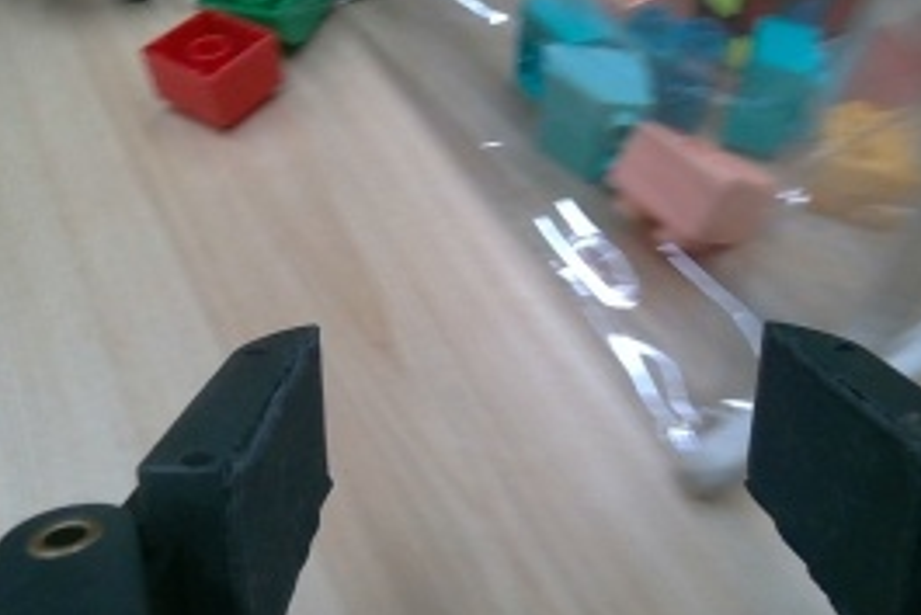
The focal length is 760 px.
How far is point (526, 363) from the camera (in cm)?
20.0
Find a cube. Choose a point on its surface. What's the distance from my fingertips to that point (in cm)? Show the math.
Where the fingertips would meet: pixel (535, 381), depth ≈ 11.2 cm
Cube: pixel (213, 60), depth ≈ 24.6 cm
Ahead = object depth − fingertip depth = 24.6 − 11.2 = 13.4 cm
Right of the fingertips ≈ -9.4 cm
Down from the fingertips ≈ -9.5 cm
Straight-line distance = √(ahead² + right² + down²) = √(13.4² + (-9.4)² + (-9.5)²) = 18.9 cm
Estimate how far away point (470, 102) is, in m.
0.267
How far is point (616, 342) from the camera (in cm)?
20.4
